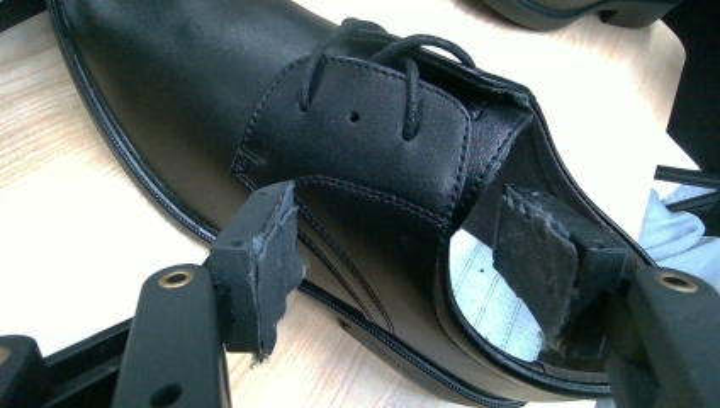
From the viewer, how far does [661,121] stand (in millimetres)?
341

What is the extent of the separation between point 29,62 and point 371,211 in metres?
0.171

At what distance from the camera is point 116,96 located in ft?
0.477

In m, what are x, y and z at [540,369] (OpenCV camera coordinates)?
(0.046, 0.042, 0.092)

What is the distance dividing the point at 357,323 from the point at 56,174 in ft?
0.457

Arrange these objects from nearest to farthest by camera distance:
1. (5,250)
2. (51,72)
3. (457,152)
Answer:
(457,152), (5,250), (51,72)

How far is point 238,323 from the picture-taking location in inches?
2.82

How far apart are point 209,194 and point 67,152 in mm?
77

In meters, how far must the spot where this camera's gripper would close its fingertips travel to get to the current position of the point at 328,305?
0.057

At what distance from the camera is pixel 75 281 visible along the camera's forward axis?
0.143m

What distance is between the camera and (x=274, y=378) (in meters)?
0.158

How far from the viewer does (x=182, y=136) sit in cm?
13.4

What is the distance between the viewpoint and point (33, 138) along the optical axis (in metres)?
0.153

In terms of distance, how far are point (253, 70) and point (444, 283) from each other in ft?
0.297

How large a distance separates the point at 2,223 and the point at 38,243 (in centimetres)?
1.4

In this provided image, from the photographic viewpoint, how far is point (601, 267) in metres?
0.069

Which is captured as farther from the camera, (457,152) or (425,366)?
(425,366)

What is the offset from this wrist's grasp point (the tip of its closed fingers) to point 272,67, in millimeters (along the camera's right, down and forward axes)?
(-38, -52, 8)

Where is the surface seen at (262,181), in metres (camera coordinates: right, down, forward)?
(-0.032, -0.008, 0.121)

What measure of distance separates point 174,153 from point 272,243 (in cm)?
8.4

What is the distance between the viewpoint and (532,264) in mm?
87

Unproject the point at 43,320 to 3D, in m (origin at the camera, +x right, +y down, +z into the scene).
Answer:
(-0.117, 0.043, 0.136)

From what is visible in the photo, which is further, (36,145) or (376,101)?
(36,145)

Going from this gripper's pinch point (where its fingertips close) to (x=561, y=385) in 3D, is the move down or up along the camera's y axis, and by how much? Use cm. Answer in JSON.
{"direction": "down", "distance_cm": 3.7}

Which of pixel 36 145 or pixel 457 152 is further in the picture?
pixel 36 145

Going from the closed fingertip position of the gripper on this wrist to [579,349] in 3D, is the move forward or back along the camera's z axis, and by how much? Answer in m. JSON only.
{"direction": "back", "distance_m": 0.038}

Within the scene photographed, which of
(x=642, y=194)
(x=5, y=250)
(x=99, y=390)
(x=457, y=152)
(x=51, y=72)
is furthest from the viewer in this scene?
(x=642, y=194)
